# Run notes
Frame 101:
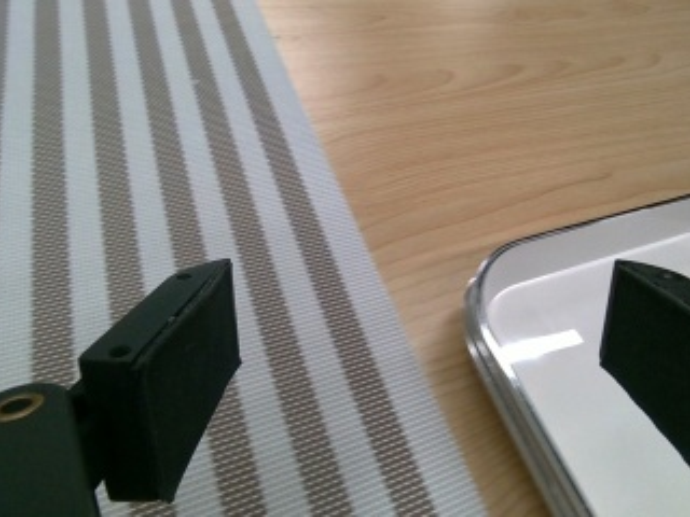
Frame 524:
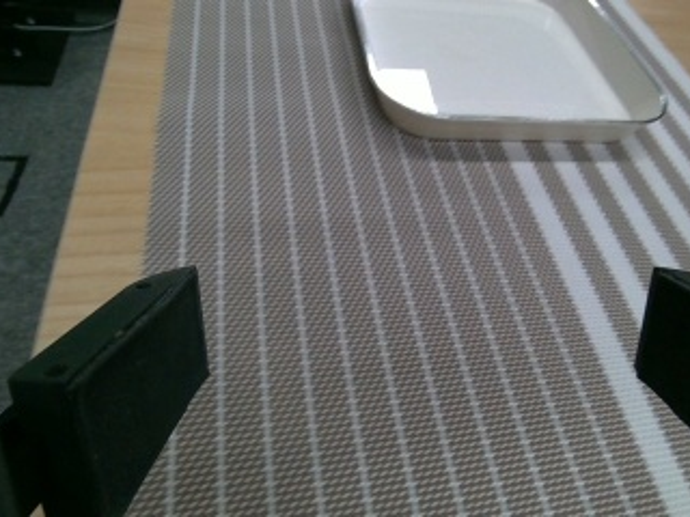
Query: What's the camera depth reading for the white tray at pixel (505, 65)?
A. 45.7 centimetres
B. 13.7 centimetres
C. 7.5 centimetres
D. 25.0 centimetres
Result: D
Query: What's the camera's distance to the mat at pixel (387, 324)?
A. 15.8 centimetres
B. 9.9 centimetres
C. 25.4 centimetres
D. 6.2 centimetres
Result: A
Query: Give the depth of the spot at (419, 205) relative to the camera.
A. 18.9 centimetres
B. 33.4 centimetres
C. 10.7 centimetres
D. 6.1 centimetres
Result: A
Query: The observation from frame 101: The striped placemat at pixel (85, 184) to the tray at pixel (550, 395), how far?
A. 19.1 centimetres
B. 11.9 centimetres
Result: A
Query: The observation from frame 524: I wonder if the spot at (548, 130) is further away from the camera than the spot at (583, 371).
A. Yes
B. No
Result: A
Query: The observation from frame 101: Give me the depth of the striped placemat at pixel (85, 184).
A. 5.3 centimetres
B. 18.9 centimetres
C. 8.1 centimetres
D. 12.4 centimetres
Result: B
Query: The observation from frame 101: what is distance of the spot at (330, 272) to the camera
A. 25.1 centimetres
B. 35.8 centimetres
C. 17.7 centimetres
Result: C
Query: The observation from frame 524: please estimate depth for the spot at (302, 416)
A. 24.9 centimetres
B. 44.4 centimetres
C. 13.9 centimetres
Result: C
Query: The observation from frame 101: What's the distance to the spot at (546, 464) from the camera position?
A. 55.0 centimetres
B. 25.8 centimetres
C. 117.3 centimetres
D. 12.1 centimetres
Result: D
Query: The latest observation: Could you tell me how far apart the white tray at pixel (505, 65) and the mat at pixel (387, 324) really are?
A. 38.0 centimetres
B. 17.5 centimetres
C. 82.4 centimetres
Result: B
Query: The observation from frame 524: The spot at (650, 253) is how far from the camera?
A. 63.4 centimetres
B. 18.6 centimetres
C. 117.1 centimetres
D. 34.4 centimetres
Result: B
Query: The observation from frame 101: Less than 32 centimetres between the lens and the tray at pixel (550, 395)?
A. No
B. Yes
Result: B
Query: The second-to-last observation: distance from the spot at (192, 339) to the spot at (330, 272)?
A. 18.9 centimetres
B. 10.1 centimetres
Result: B
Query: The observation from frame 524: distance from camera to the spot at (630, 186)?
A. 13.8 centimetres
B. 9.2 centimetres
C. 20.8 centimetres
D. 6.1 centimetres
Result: C
